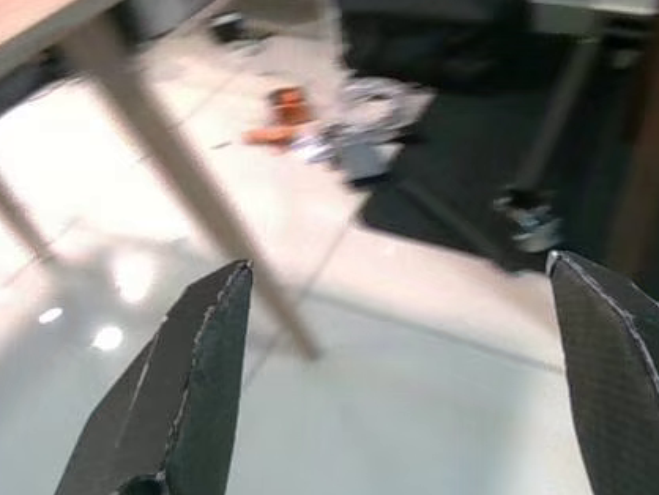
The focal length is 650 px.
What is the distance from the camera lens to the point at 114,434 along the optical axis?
0.074m

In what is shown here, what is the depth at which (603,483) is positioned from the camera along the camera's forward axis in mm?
89

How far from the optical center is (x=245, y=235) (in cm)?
73.2

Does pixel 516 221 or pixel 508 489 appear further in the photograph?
pixel 516 221

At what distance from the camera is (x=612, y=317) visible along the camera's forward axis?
87mm

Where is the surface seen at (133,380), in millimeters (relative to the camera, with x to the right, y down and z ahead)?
(-24, 16, 81)

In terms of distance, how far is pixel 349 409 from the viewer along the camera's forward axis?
91.9cm

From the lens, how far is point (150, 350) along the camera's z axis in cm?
8.5

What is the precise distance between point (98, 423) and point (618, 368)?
0.213 ft

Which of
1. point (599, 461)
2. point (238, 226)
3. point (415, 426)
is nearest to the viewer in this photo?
point (599, 461)

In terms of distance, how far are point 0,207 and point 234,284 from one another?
1.134 metres

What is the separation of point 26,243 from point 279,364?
0.556m

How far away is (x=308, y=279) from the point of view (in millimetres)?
1091

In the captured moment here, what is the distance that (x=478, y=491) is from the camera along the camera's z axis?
0.833m

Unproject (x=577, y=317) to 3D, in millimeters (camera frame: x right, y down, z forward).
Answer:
(38, 11, 99)

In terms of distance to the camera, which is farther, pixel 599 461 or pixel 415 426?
pixel 415 426

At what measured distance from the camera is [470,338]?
983 mm

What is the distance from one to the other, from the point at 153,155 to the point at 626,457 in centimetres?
58.6

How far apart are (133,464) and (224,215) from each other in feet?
2.092

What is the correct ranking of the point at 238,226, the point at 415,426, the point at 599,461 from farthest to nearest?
the point at 415,426
the point at 238,226
the point at 599,461

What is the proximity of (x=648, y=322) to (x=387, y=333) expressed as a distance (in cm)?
92.5

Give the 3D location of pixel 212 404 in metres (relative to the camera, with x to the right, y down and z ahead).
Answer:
(-0.015, 0.020, 0.086)

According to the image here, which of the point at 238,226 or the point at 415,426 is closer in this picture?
the point at 238,226
